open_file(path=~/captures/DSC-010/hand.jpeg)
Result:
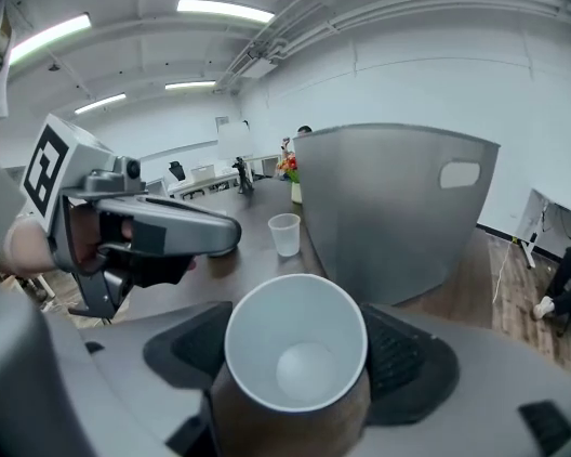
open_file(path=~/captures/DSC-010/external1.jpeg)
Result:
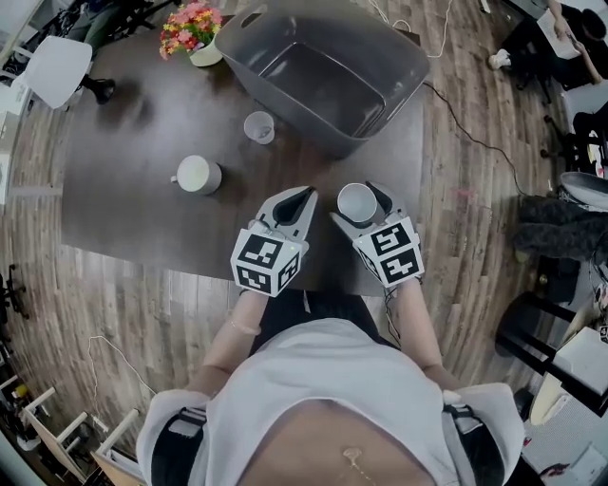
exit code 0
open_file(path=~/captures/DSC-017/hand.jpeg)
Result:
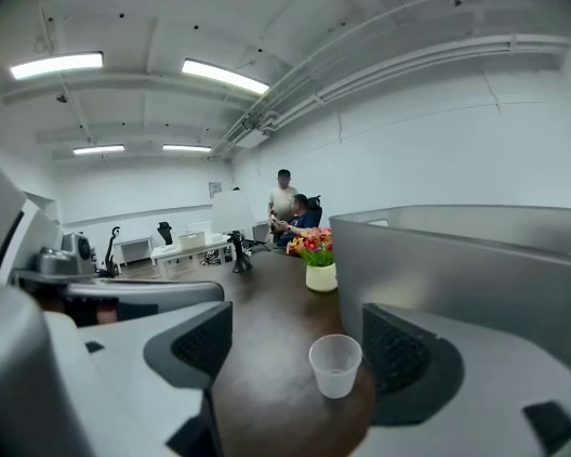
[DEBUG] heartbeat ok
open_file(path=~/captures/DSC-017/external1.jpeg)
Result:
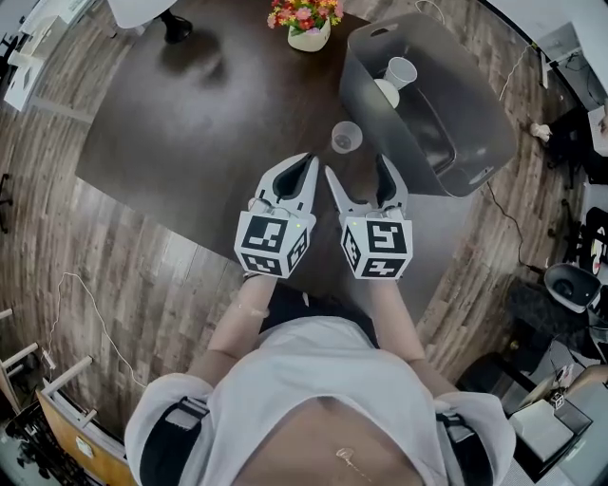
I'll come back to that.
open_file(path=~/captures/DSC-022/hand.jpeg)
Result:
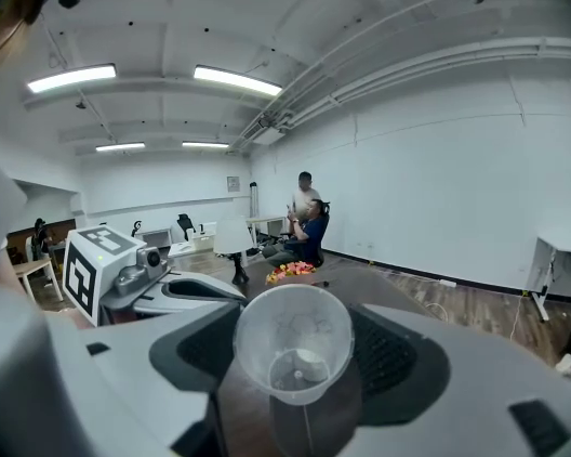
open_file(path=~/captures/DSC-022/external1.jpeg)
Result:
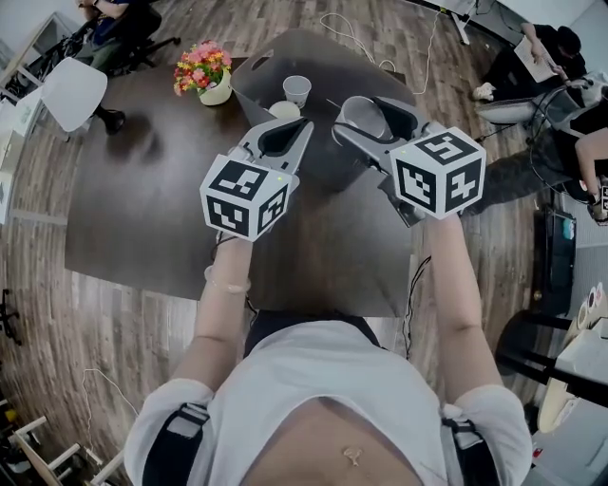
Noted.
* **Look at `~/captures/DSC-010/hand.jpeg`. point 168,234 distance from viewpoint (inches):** 4
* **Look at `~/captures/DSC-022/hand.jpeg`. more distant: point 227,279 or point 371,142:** point 371,142
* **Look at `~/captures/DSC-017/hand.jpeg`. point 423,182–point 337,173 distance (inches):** 55
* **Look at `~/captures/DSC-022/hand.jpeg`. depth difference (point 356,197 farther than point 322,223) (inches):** 30
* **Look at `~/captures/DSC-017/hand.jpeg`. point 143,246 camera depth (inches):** 152
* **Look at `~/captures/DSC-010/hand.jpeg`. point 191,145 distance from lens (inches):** 170
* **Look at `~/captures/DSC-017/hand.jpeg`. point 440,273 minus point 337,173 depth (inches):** -104
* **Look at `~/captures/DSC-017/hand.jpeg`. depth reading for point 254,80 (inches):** 68
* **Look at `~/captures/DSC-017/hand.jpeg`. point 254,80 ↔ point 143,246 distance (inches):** 193
